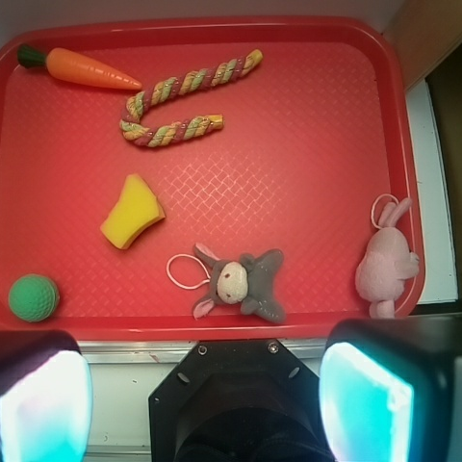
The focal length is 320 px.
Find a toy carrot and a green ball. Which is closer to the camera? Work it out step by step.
Toy carrot: pixel (84, 67), depth ≈ 34.6 cm
Green ball: pixel (33, 296), depth ≈ 29.5 cm
Compare the depths: 29.5 < 34.6
Closer to the camera: green ball
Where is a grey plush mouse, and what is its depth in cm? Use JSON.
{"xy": [241, 282], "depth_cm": 28.7}
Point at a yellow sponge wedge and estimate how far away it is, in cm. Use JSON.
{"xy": [131, 212], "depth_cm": 31.4}
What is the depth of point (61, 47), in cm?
36.4
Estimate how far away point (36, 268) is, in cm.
33.8
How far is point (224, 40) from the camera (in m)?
0.368
